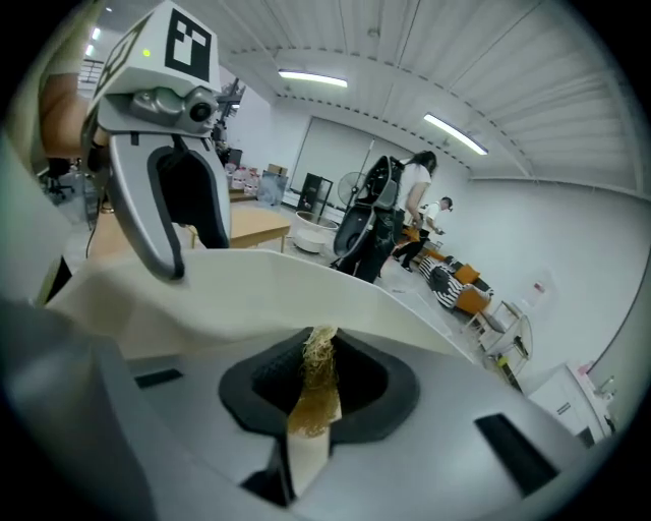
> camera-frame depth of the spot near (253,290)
I'd estimate 0.4 feet.
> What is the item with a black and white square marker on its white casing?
A gripper device
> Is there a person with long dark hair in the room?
Yes
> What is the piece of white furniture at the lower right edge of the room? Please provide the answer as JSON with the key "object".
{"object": "white cabinet"}
